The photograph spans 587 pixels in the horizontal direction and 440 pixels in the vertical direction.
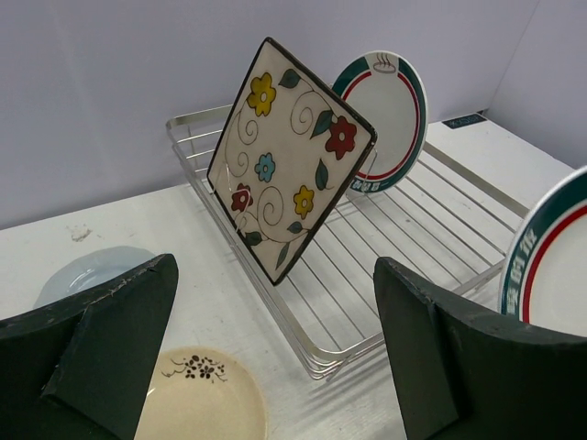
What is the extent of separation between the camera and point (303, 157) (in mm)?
382

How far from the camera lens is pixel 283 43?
521mm

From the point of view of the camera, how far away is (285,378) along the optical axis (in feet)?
1.205

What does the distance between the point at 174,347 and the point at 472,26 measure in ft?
2.391

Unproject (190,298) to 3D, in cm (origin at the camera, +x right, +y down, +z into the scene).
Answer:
(-11.5, 9.0, 42.9)

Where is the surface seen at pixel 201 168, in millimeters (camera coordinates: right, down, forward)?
(-138, -89, 583)

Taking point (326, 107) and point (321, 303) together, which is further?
point (321, 303)

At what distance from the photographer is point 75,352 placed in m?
0.081

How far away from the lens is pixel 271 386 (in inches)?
14.20

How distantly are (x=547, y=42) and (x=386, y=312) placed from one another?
0.828 meters

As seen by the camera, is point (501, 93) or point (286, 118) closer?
point (286, 118)

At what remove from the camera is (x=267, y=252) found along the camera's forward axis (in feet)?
1.396

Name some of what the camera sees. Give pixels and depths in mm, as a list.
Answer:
- cream plate (197, 399): 346 mm
- square floral plate (289, 156): 398 mm
- blue-grey plate (87, 269): 433 mm
- teal-rimmed plate (385, 120): 518 mm
- dish rack (404, 238): 519 mm

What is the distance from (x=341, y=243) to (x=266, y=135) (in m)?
0.184

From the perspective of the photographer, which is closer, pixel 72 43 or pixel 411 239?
pixel 72 43

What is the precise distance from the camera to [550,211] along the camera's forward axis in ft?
0.694

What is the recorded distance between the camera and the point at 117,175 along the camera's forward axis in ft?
1.750

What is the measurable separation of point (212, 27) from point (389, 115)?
0.266m
